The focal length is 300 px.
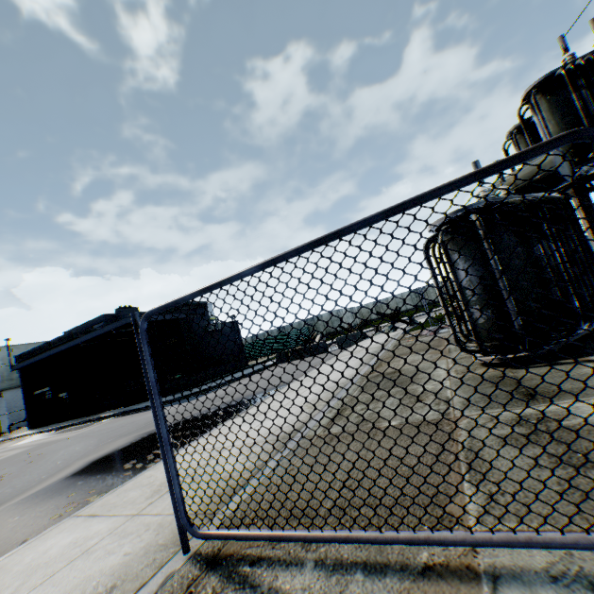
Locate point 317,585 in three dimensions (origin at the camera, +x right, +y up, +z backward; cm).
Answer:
(13, -185, -193)

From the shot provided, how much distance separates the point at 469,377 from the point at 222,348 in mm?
26337

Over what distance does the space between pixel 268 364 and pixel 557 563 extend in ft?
73.1

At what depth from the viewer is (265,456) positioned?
174 inches

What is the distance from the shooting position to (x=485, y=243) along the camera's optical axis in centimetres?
514

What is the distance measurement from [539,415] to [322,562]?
2774 millimetres

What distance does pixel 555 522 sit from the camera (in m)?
1.88

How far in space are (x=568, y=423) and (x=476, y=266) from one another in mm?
3213

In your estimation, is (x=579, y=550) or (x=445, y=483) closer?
(x=579, y=550)

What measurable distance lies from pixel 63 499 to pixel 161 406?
17.4ft

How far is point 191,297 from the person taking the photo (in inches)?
103

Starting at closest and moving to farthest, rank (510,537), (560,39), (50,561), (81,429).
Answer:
(510,537)
(50,561)
(560,39)
(81,429)

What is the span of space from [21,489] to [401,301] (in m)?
48.5

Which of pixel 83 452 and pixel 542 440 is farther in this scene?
pixel 83 452

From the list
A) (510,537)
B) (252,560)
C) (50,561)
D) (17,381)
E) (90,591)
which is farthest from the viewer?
(17,381)

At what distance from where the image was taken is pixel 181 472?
4781 millimetres

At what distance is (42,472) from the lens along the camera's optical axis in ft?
29.0

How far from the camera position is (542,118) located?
27.9ft

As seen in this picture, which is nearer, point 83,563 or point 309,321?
point 83,563

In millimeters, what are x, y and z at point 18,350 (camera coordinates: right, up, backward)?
(-34304, -6677, -37447)

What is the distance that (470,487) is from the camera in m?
2.44

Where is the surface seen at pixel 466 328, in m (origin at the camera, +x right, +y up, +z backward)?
(3.88, -0.72, -6.91)

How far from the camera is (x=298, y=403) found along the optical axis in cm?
718
